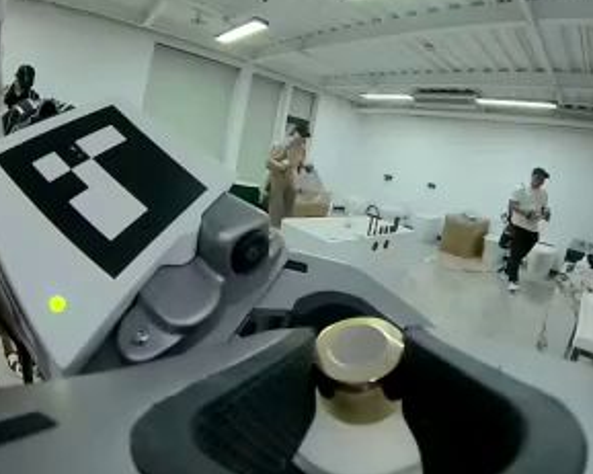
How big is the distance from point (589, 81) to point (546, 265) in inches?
111.57

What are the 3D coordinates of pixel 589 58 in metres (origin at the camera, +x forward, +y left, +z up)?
(2.080, -3.138, 1.845)

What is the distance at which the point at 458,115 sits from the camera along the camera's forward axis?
4.911 m

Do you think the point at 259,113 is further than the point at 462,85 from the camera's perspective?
Yes

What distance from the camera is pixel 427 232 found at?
5.573m

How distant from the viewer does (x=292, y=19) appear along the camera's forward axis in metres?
3.324

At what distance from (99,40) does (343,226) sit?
14.201 ft

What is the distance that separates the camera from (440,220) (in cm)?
543.6

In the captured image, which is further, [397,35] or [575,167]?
[575,167]

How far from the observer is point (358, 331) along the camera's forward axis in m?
0.108

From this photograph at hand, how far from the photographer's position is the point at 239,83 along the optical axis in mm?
5141

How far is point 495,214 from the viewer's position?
4779mm

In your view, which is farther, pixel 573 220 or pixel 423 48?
pixel 573 220

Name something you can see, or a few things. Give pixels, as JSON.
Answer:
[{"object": "bottle", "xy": [362, 460]}]

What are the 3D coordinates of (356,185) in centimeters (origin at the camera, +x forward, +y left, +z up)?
(662.3, -128.3, 110.5)

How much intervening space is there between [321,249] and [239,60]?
4031 mm

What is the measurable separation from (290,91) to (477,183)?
3.832 metres

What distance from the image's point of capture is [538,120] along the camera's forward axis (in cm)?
385.9
